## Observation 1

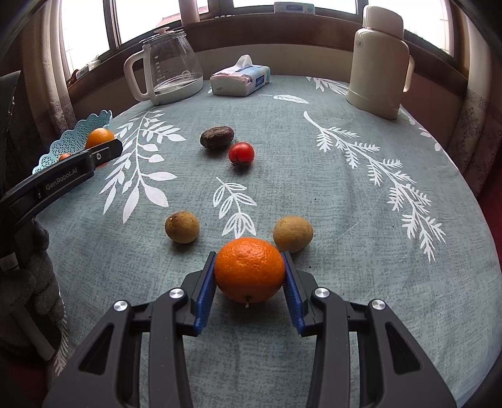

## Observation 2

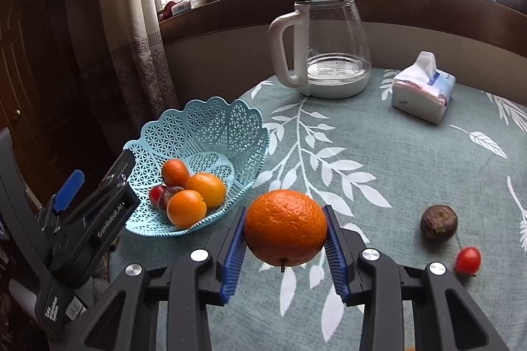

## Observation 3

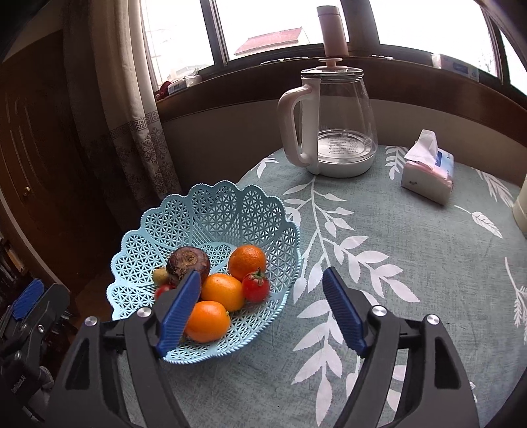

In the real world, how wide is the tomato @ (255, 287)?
2.5 centimetres
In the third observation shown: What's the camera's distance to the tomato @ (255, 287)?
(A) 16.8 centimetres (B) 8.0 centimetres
(A) 16.8 centimetres
